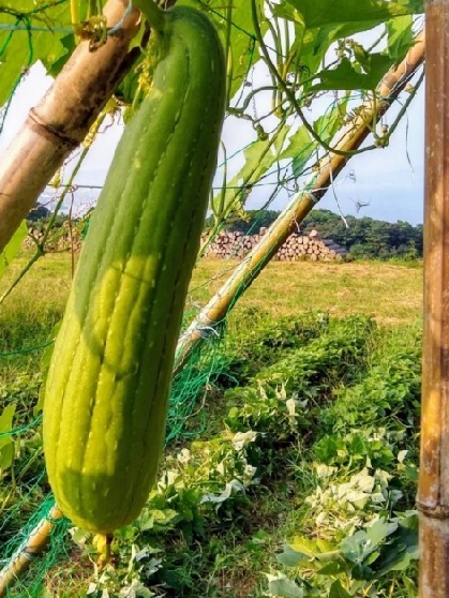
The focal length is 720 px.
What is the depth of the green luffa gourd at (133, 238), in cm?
51.0
